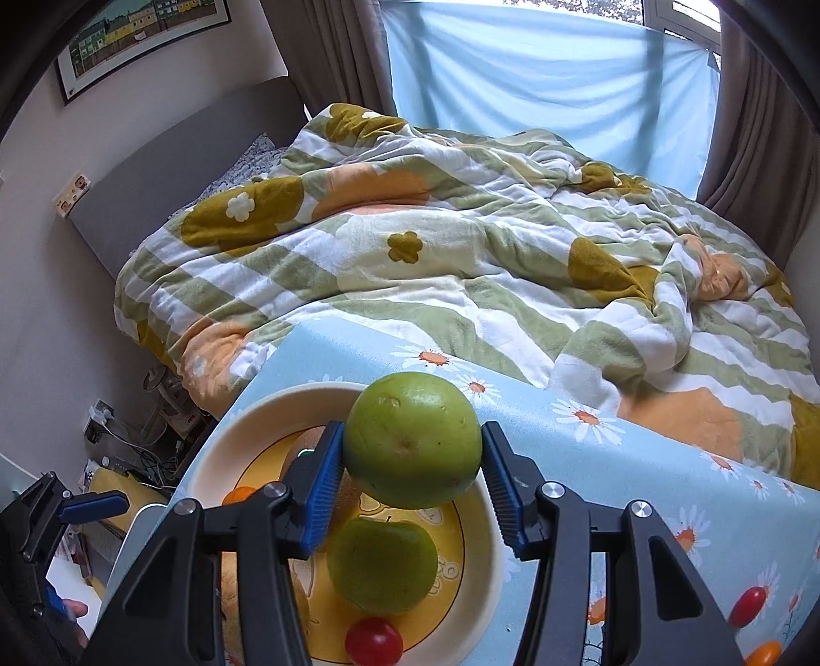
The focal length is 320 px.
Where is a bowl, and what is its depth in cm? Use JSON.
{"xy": [246, 452], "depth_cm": 19.2}
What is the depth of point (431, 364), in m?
0.24
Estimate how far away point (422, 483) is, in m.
0.09
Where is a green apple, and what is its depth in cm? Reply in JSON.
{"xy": [411, 442], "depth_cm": 9.3}
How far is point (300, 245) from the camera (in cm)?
57.8
